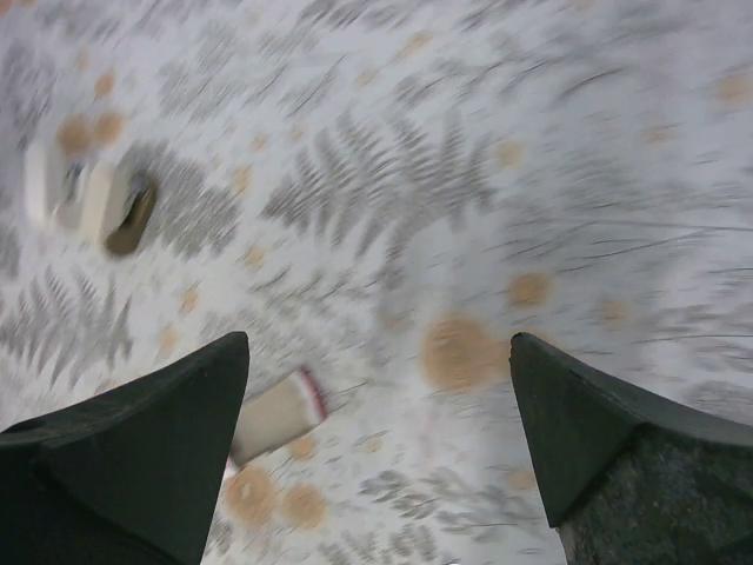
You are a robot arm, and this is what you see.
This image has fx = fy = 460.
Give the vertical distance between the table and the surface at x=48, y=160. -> It's 3.6 cm up.
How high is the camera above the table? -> The camera is at 27.4 cm.
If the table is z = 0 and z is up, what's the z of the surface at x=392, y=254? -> It's 0.0 cm up.
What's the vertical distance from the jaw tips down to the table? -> The drop is 13.2 cm.
